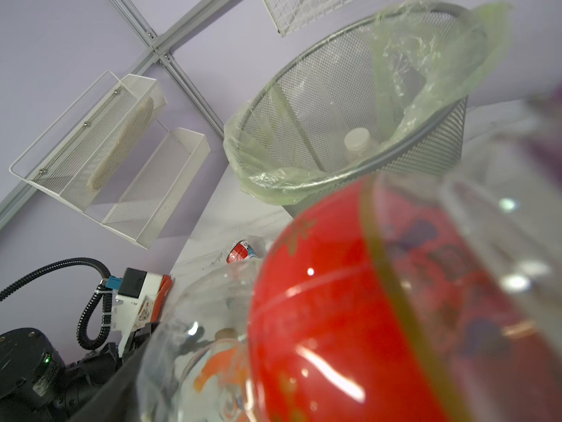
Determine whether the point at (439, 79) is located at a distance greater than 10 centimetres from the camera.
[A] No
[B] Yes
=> B
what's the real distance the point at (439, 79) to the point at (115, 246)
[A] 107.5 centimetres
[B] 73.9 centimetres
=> B
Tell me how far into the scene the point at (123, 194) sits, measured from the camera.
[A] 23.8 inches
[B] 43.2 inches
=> A
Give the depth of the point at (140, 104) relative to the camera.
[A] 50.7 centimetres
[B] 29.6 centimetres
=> A
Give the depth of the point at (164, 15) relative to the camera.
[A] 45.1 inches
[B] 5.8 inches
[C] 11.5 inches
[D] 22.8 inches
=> D
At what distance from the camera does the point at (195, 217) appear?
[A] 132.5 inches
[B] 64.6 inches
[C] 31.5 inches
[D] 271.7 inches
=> C
